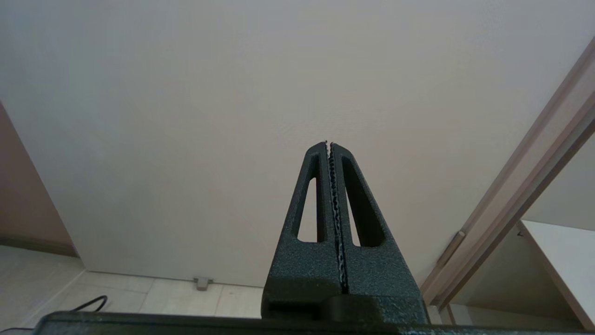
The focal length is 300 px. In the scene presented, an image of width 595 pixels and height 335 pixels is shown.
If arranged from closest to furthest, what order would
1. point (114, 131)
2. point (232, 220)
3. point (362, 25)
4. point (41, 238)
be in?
point (362, 25)
point (114, 131)
point (232, 220)
point (41, 238)

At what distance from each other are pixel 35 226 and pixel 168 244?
43.0 cm

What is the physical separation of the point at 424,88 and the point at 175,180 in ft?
1.62

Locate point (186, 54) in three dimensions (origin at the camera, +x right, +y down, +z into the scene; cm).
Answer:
(-17.0, -17.4, 45.2)

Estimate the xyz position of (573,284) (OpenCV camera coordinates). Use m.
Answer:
(0.457, 0.190, 0.490)

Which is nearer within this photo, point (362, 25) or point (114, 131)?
point (362, 25)

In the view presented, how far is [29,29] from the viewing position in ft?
1.45

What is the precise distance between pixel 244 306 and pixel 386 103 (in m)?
0.65

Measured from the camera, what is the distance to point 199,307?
0.80 meters

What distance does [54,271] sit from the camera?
0.82m

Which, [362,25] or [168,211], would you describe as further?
[168,211]

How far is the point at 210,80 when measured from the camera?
47.6cm

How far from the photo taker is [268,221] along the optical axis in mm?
674

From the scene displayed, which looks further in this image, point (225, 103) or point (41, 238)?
point (41, 238)

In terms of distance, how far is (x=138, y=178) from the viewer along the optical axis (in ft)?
2.01

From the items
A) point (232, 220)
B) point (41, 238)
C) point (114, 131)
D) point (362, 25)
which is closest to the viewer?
point (362, 25)

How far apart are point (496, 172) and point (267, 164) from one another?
0.43 meters

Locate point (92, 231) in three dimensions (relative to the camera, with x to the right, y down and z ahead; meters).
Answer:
(-0.506, 0.152, 0.727)

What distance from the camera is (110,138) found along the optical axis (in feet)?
1.82

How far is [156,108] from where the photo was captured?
1.673ft

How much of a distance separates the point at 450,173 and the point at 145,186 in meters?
0.61

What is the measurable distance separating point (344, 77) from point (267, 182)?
25.7 cm

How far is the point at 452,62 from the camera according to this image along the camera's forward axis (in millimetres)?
437
